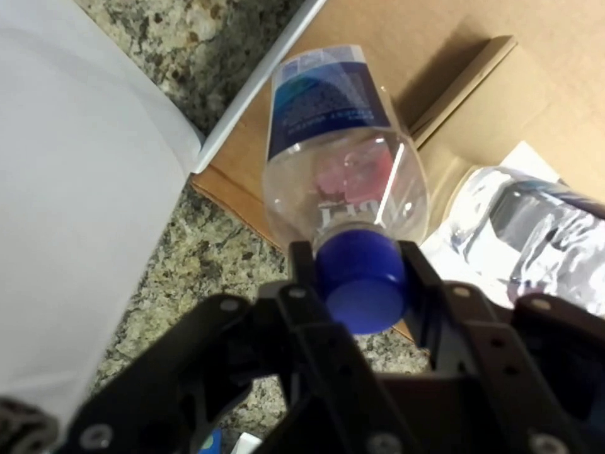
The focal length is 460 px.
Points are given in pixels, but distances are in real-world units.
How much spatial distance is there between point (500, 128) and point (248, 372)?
22.5 cm

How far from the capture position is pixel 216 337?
4.14 inches

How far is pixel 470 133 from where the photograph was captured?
277mm

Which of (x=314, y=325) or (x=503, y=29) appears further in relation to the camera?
(x=503, y=29)

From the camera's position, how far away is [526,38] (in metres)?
0.289

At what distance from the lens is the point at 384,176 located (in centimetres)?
17.7

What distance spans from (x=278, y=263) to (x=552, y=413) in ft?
0.832

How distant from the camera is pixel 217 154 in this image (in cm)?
29.0

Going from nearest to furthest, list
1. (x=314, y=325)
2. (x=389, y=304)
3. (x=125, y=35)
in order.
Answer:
1. (x=314, y=325)
2. (x=389, y=304)
3. (x=125, y=35)

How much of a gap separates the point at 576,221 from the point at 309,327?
16.0 cm

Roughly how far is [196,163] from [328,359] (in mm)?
186

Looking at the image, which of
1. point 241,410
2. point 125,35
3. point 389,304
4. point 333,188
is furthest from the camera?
point 241,410

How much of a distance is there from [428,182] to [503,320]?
166 millimetres

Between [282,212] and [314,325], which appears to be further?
[282,212]

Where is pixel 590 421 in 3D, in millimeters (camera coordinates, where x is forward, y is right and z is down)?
(113, 67, 45)

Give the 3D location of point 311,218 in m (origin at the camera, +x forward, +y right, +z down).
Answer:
(0.180, 0.003, -0.003)

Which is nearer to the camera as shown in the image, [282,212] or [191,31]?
[282,212]

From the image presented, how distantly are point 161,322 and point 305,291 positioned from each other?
238mm

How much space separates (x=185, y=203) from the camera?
0.303 metres

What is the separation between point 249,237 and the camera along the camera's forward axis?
0.316 metres

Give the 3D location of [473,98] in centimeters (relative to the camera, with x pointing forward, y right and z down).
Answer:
(27.0, 9.7, -7.3)

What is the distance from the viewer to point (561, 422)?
7.8 centimetres

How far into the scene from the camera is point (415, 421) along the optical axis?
8.6 centimetres
